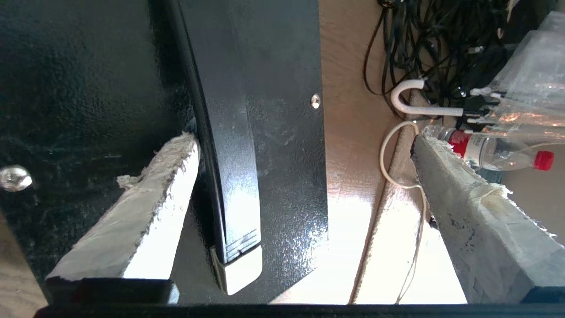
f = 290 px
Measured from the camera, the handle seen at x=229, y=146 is 12.3 cm away.
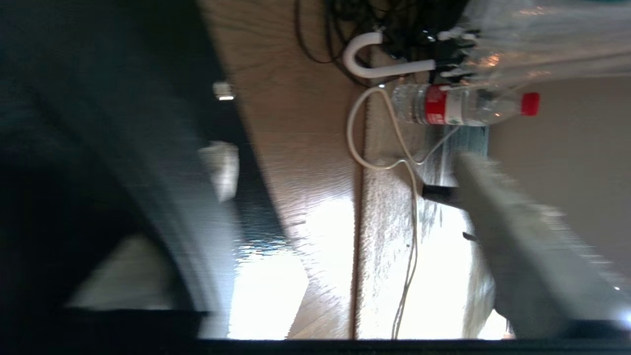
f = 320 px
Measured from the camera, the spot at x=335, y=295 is 49.5 cm away.
